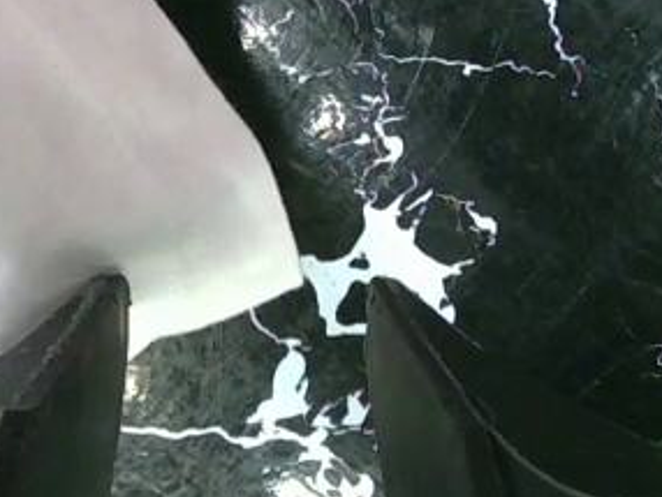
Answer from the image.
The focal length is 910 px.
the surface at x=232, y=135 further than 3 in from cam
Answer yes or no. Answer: yes
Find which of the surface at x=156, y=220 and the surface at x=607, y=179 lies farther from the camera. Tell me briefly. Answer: Farther: the surface at x=607, y=179
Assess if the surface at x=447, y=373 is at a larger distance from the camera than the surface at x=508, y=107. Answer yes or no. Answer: no
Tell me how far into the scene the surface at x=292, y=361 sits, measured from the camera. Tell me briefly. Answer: Maybe 7.5 in.
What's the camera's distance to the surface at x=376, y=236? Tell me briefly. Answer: Roughly 7.2 in.
